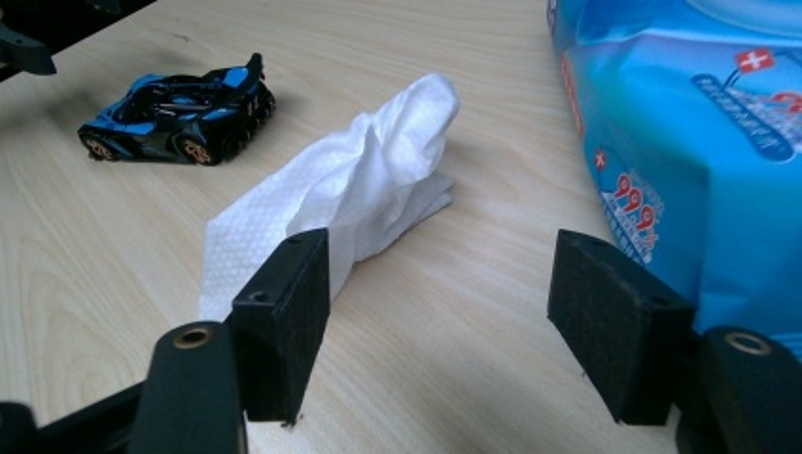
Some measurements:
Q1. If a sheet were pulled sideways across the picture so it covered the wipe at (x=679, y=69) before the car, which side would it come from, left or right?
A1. Right.

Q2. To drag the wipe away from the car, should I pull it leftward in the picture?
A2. No.

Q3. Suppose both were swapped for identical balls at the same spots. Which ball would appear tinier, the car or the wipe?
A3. The car.

